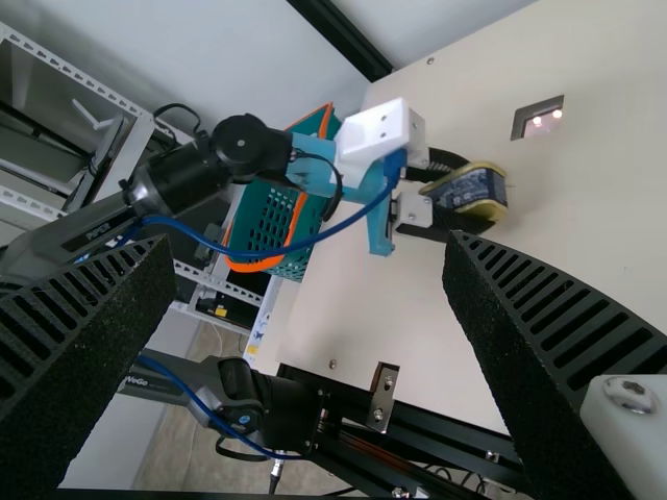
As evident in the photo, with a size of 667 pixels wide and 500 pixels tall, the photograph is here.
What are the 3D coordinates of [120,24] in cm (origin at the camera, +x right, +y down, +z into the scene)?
(-54.5, -57.4, 103.0)

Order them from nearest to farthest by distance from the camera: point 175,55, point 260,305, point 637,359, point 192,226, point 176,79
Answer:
1. point 637,359
2. point 175,55
3. point 176,79
4. point 192,226
5. point 260,305

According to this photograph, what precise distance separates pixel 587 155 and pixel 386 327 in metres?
0.32

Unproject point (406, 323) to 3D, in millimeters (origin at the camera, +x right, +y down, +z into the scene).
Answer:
(95, 97, 537)

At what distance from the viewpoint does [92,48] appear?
117.4 cm

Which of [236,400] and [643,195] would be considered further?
[236,400]

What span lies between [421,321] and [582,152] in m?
0.27

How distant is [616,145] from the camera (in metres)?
0.43

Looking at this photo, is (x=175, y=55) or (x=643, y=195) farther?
(x=175, y=55)

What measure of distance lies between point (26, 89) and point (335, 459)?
4.528 ft

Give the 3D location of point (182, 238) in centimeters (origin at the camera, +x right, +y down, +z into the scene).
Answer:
(-48.4, -3.7, 130.7)

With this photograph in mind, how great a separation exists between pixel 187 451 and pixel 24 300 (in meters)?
2.68

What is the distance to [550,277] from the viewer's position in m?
0.09

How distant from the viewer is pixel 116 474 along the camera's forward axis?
101.73 inches

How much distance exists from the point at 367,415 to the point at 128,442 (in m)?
2.70

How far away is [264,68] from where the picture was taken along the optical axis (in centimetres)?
102.5

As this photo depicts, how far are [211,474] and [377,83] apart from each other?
2.07 m

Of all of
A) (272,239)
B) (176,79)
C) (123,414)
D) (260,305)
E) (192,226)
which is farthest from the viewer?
(123,414)

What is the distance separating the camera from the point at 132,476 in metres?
2.65

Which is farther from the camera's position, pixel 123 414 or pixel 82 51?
pixel 123 414

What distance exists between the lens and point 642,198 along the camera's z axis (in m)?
0.39

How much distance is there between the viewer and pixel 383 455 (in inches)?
19.59

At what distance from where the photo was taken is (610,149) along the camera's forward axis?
1.407 ft
